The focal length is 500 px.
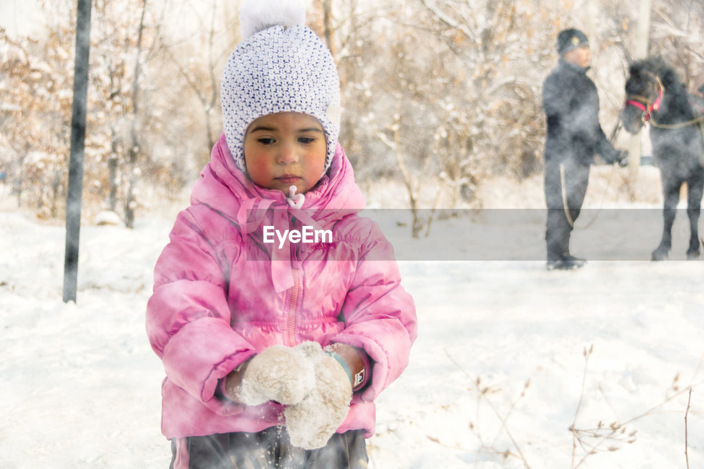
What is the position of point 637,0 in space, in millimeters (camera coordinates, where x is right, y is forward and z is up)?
(6580, 11438, 5406)

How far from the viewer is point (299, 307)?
100 centimetres

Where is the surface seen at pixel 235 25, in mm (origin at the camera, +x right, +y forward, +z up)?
(-1590, 6746, 2852)

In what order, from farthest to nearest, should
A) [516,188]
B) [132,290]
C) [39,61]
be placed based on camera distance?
1. [516,188]
2. [39,61]
3. [132,290]

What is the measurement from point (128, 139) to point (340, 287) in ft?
20.6

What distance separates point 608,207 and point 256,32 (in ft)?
27.4

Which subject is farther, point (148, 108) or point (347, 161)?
point (148, 108)

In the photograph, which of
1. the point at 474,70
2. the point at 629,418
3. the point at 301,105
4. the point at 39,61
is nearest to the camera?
the point at 301,105

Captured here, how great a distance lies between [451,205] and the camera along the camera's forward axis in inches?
295

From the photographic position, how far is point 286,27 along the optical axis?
1105 millimetres

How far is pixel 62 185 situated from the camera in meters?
6.87

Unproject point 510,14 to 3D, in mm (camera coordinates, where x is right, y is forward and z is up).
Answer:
(2452, 7660, 3408)

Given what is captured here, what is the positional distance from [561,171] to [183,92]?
9046 mm

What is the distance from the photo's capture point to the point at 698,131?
14.7 ft

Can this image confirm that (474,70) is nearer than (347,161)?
No

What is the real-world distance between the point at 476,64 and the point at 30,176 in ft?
22.0

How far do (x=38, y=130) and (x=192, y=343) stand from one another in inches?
281

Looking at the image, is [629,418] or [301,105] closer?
[301,105]

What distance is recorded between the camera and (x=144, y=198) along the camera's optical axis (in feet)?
24.7

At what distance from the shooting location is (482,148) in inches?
362

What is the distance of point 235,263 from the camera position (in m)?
0.98

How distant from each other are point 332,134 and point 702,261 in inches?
174

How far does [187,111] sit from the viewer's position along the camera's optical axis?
43.1 ft
